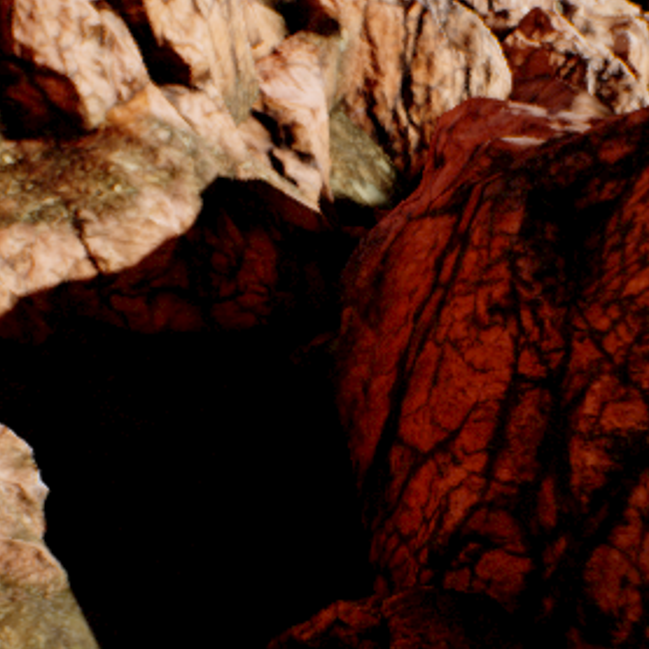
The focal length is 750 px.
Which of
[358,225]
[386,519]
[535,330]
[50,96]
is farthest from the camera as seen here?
[358,225]

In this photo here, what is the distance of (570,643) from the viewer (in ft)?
40.2

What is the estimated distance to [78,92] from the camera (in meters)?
22.1

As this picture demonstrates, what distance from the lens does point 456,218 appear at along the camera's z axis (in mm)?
17902

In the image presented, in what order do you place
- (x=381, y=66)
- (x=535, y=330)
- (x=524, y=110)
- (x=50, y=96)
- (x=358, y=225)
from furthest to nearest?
(x=381, y=66)
(x=358, y=225)
(x=50, y=96)
(x=524, y=110)
(x=535, y=330)

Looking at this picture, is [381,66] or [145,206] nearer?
[145,206]

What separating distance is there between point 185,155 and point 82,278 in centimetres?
505

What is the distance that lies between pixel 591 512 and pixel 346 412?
8.87 m

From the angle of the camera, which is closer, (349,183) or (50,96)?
(50,96)

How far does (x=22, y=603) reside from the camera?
40.8 ft

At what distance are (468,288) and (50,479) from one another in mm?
9163

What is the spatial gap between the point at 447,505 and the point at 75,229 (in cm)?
1221

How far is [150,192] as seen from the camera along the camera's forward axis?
2141cm

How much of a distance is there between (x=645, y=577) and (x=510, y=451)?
3.28 meters

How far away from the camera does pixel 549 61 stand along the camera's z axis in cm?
4433

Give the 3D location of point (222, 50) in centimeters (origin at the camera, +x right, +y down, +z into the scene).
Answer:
(-312, -894, 2666)

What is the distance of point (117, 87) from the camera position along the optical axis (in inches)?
906

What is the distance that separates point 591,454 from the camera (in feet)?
40.1

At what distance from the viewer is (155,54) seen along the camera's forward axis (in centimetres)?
2435

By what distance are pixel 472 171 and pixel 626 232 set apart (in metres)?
5.35

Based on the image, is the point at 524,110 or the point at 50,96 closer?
the point at 524,110

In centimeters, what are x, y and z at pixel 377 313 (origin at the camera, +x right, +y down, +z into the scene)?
(153, -20, 2007)

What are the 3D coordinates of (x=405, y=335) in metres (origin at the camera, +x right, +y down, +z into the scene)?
(2.03, 0.32, 17.82)
